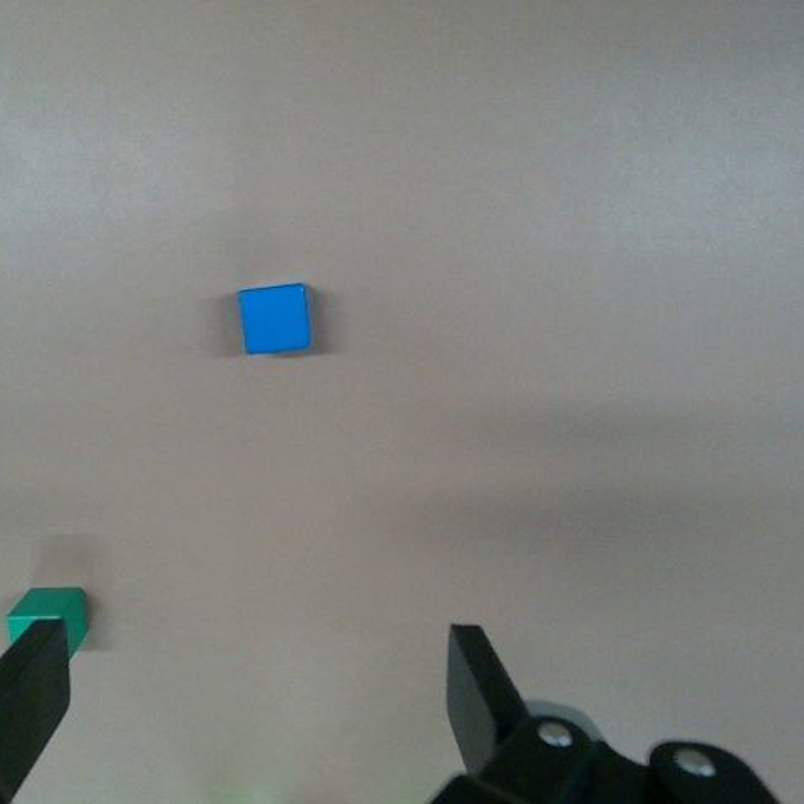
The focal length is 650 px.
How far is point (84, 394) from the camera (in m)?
0.555
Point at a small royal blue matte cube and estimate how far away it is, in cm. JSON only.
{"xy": [275, 317], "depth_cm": 49.4}
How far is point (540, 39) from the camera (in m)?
0.490
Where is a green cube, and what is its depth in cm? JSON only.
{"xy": [44, 603], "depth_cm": 57.2}
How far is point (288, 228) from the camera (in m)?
0.524
